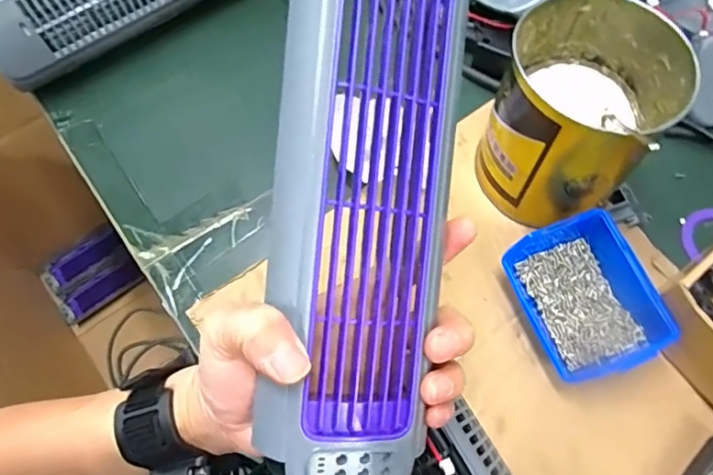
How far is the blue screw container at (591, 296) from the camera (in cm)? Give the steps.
Edges: (549, 225), (627, 371)
Real size ~ 12.3 cm
Size in pixels = sqrt((627 - 549)**2 + (371 - 225)**2) = 166 px
Focal length ~ 520 px
Depth = focal length * real size / size in pixels = 520 * 12.3 / 166 = 38.5 cm
